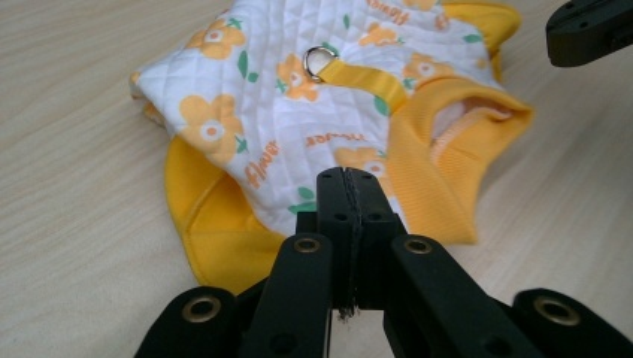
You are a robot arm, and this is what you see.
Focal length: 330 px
### Compared with pixel (67, 38), is pixel (417, 328) farther from the camera? (Y/N)
N.

### Distance of pixel (57, 76) from the lens? Report lengths in centimeters. Leave out the unit.
18.0

### Is pixel (202, 61) less than 30 centimeters away from where the picture was taken? (Y/N)
Y.

### Give the depth of pixel (242, 272) relative to the camera. Report lengths in centimeters. Leave out the unit.
11.0

### Pick the nearer of pixel (551, 126) and pixel (580, 243).
pixel (580, 243)

### How far is it from pixel (580, 243) over to pixel (57, 76)? Report lengths in centimeters. Leave out the unit.
30.3

